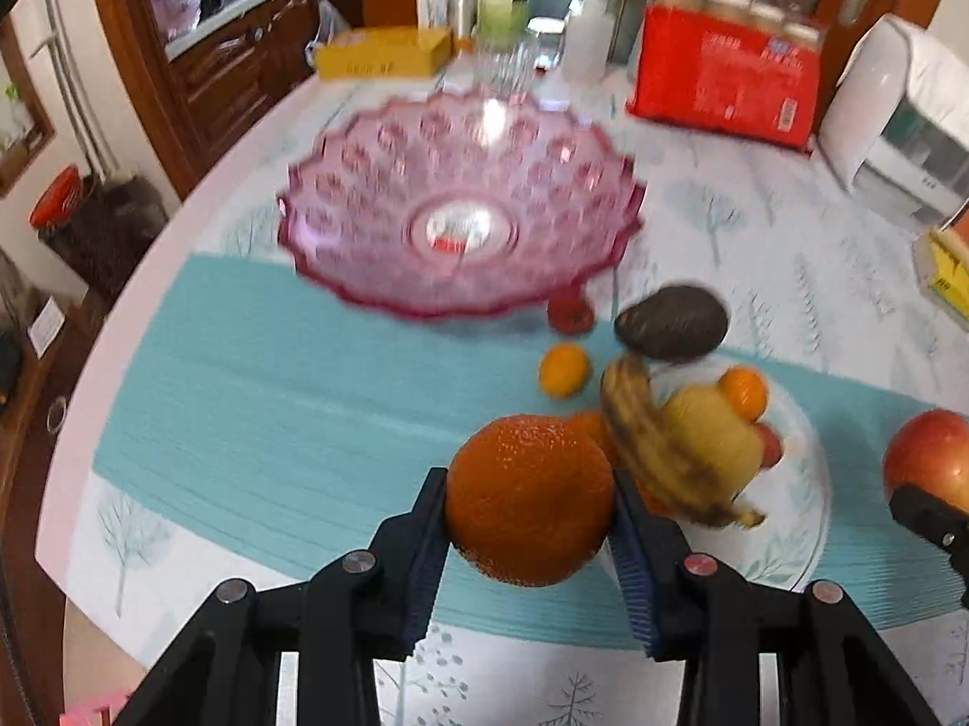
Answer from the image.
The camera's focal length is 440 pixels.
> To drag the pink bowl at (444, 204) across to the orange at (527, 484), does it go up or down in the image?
Down.
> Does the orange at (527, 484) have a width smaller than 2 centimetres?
No.
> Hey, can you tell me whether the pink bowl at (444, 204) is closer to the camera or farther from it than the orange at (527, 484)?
Farther.
